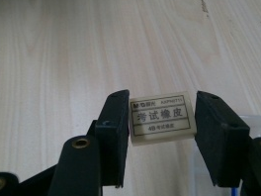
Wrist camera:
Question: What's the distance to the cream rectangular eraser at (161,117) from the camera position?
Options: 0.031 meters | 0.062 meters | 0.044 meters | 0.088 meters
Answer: 0.088 meters

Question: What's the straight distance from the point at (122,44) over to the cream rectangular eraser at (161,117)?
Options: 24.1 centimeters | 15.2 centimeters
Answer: 15.2 centimeters

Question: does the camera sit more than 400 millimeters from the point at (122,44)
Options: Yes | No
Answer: No

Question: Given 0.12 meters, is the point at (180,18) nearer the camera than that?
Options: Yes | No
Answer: No

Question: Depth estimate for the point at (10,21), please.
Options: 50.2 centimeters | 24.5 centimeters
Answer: 24.5 centimeters

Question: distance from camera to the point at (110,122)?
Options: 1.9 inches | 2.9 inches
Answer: 2.9 inches

